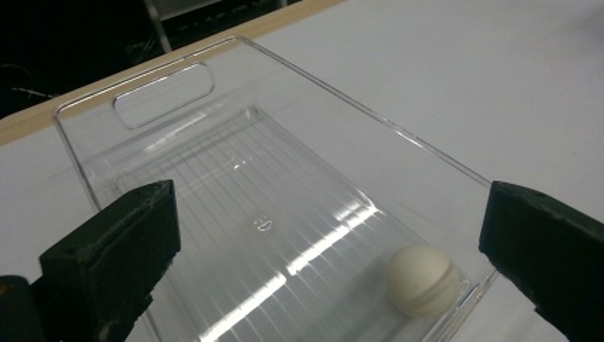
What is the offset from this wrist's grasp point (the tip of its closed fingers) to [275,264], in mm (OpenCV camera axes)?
(-28, 58, 105)

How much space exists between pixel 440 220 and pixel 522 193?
168mm

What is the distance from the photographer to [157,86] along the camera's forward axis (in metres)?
0.37

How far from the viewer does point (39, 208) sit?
0.868 ft

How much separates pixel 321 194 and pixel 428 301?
0.12m

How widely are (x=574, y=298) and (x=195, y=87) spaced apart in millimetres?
374

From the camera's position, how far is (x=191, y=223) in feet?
0.80

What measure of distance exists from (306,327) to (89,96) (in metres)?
0.38

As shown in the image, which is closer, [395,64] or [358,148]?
[358,148]

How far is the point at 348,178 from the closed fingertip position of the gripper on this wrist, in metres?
0.16

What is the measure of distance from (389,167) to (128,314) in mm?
238

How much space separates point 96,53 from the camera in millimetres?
1204

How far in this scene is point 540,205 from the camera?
7.2 cm

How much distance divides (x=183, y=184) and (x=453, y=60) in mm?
340

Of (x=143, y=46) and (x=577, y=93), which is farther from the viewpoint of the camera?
(x=143, y=46)

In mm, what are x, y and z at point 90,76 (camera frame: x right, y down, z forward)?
(-867, -390, 1257)

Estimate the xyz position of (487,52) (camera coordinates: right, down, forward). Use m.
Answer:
(0.232, -0.149, 0.383)

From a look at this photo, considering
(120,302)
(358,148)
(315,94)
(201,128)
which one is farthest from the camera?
(315,94)

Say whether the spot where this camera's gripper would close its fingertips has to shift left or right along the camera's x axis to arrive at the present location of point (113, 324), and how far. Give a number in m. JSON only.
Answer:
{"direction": "left", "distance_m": 0.047}

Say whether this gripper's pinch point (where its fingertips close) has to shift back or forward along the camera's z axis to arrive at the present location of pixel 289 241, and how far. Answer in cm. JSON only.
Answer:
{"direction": "forward", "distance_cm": 11.6}

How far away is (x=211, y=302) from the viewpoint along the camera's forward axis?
0.20 m

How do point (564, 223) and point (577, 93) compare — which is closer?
point (564, 223)

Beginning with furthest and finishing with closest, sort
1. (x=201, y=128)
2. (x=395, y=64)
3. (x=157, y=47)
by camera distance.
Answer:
1. (x=157, y=47)
2. (x=395, y=64)
3. (x=201, y=128)

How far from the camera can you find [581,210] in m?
0.23

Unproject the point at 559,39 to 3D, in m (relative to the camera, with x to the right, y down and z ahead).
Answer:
(0.329, -0.169, 0.394)

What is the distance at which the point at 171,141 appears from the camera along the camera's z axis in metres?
0.31

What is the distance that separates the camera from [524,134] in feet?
0.95
